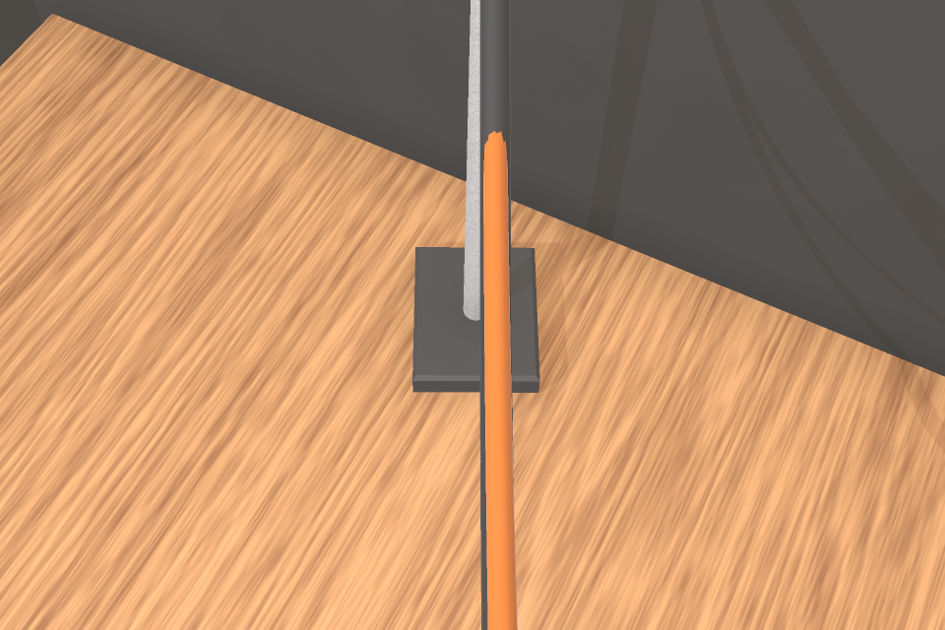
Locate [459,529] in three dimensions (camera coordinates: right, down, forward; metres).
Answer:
(-0.006, 0.098, 0.575)

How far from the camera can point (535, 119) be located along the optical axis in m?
0.62

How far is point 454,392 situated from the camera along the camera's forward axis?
61.2cm

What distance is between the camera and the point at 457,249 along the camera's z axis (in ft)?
2.11

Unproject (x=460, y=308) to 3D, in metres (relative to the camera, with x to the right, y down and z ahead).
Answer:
(-0.006, -0.003, 0.623)

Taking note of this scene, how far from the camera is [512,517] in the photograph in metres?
0.32

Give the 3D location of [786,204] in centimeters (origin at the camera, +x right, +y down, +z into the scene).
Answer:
(14.5, -5.1, 58.2)

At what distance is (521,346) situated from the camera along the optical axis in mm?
611

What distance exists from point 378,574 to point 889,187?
0.28 meters

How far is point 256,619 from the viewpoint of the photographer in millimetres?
550

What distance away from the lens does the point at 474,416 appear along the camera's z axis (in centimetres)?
60.7

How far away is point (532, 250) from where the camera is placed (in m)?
0.64

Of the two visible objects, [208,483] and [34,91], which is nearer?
[208,483]

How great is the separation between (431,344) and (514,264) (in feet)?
0.21

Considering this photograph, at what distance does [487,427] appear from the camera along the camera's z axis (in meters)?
0.33

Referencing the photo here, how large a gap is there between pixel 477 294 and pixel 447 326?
0.03 meters

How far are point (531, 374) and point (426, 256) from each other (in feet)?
0.28

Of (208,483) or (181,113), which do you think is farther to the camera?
(181,113)

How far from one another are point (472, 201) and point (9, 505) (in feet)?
0.84

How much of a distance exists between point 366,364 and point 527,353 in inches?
3.15

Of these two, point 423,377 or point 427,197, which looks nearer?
point 423,377
